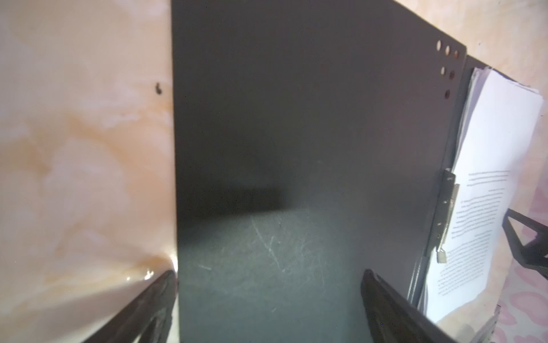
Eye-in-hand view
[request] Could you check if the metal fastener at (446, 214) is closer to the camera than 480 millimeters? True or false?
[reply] true
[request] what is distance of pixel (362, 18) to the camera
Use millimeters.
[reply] 116 millimeters
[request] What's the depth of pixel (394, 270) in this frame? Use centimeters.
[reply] 19.3 centimeters
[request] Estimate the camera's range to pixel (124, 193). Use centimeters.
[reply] 7.9 centimeters
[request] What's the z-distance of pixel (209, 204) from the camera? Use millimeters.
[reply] 94 millimeters
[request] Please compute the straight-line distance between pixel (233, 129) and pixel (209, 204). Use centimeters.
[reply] 3.6 centimeters
